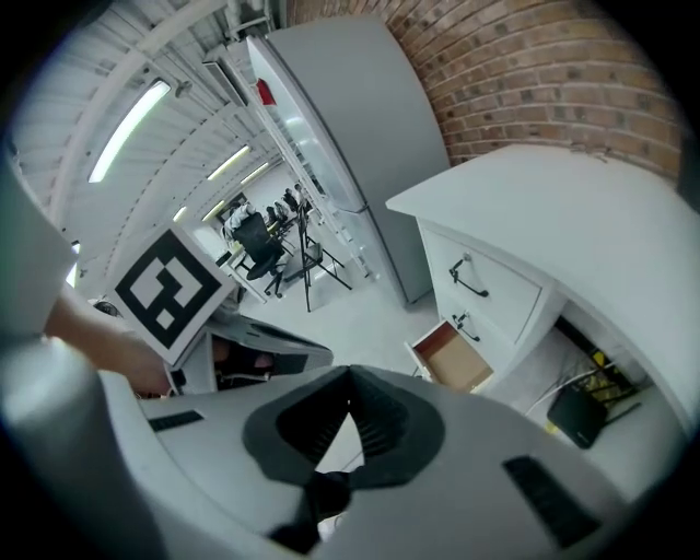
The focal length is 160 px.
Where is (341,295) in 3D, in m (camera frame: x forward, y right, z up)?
(1.452, -0.085, -0.113)

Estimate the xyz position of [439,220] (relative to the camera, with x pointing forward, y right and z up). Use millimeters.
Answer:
(222, 131, 94)

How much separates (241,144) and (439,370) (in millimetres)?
5688

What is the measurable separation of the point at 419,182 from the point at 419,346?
28.52 inches

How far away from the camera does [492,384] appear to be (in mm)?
408

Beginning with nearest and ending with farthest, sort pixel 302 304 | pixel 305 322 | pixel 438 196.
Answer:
pixel 438 196 < pixel 305 322 < pixel 302 304

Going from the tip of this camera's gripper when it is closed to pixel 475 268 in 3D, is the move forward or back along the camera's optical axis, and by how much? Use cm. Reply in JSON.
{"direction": "forward", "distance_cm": 17.5}

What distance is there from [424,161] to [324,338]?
4.044ft

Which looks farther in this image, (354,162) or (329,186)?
(329,186)

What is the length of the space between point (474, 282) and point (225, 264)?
2.297m

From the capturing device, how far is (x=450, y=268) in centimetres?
37.6

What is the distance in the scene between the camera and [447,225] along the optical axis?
0.673 ft

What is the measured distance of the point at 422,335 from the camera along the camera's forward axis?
848 mm

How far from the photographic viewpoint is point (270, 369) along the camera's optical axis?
0.383 ft

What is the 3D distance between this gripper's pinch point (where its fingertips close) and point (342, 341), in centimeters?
103.4

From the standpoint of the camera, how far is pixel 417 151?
0.570 metres

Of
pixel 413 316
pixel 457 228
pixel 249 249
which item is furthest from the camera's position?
pixel 249 249

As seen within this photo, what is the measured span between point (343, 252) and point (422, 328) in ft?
4.816

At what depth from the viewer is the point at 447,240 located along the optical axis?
323 millimetres

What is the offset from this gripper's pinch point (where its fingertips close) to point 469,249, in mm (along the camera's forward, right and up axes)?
(165, 231, 116)

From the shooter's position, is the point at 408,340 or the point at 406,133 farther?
the point at 408,340

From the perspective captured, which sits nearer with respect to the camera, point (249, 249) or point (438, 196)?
point (438, 196)

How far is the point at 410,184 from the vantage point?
0.637 m

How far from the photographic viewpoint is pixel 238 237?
197.7 cm

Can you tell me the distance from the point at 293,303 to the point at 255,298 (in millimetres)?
1206

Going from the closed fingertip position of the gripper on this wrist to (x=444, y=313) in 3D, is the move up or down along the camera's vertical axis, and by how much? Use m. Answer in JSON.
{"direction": "down", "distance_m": 0.057}

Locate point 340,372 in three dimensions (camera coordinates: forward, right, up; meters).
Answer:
(0.093, -0.006, -0.054)
